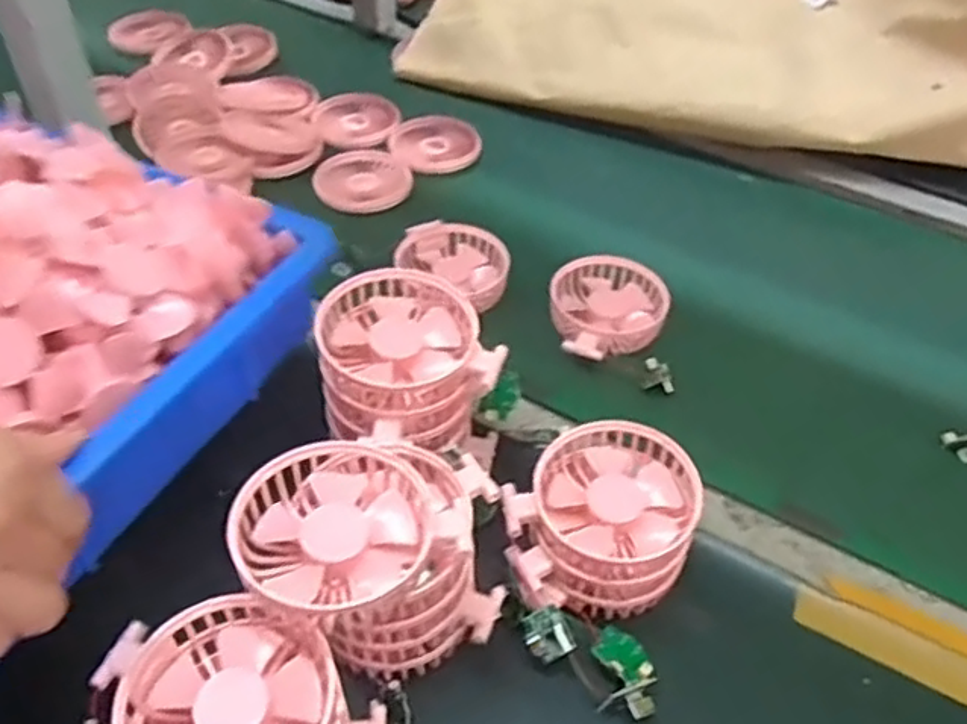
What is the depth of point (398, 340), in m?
0.47
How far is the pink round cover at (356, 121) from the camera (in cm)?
85.8
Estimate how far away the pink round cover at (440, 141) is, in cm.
82.7
